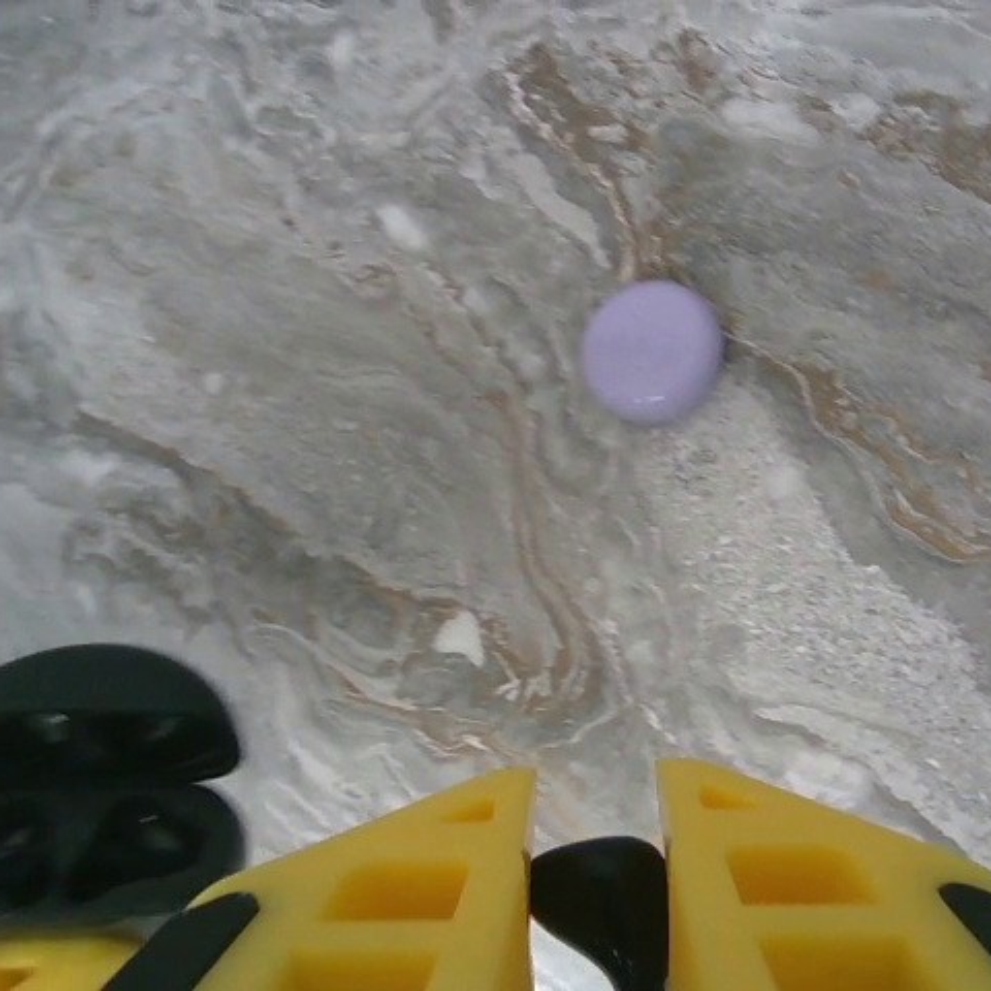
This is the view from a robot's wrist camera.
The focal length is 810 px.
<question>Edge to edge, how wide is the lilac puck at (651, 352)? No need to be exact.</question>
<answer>5cm</answer>
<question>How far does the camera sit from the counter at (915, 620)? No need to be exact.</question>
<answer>24cm</answer>
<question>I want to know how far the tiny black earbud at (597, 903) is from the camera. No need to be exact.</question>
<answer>9cm</answer>
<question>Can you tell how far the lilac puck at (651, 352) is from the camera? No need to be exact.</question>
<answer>27cm</answer>
